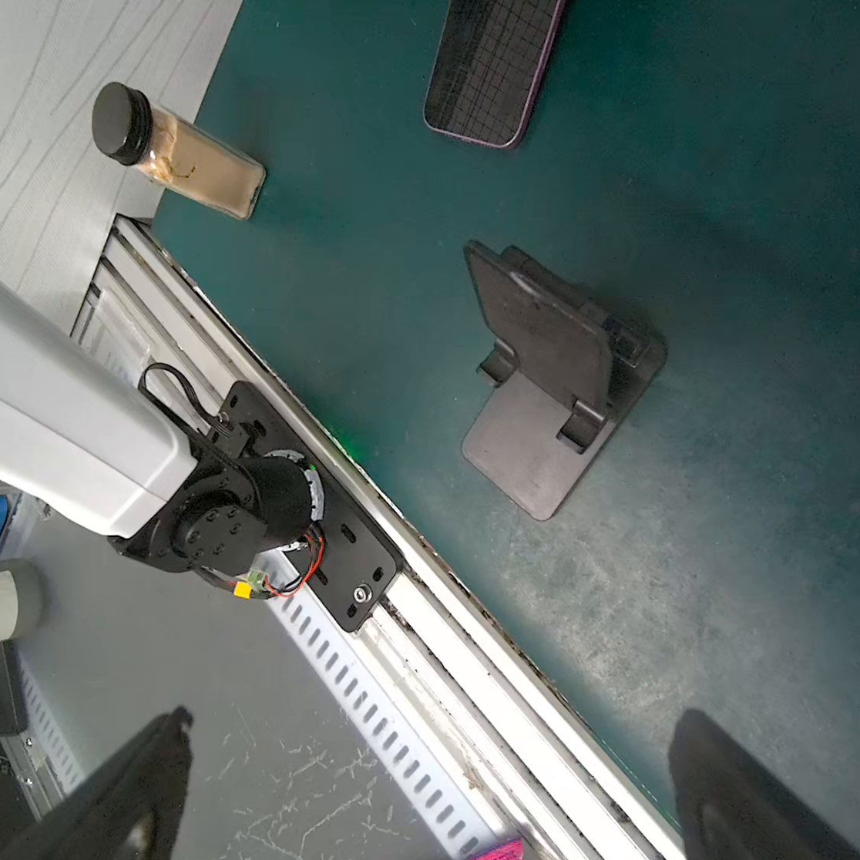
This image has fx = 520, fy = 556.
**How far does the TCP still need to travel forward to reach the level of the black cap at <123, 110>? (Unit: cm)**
The black cap at <123, 110>: 31.3 cm.

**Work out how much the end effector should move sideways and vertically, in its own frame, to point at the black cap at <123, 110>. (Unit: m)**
Shift 0.190 m left and 0.120 m up.

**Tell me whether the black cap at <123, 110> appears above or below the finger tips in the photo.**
The black cap at <123, 110> appears above the finger tips in the photo.

